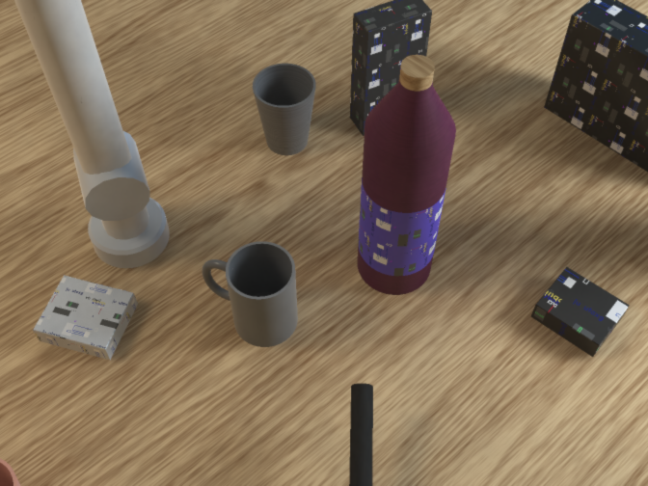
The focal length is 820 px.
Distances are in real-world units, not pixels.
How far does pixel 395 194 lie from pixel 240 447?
0.305 m

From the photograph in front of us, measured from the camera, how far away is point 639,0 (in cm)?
127.2

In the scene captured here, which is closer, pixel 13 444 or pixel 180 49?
pixel 13 444

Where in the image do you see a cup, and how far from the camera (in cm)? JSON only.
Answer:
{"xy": [289, 120], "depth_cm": 102.0}

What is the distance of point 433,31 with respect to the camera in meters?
1.230

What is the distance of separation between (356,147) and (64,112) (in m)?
0.417

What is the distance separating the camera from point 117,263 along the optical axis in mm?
970

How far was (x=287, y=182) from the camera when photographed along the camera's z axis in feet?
3.472

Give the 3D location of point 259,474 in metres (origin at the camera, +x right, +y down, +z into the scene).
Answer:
(-0.065, 0.234, 0.833)

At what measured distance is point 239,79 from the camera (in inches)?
46.05

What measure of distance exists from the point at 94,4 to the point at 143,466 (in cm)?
75.1

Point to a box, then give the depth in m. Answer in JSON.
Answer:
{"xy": [86, 317], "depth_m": 0.912}

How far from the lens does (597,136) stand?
1.095 metres

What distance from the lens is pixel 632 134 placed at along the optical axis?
1.049m

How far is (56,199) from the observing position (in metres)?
1.043

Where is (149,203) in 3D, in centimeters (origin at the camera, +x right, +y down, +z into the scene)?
(-21.0, -4.7, 99.3)

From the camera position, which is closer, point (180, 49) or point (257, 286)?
point (257, 286)

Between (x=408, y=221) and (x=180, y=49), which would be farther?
(x=180, y=49)

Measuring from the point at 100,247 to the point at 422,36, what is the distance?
46.3 centimetres
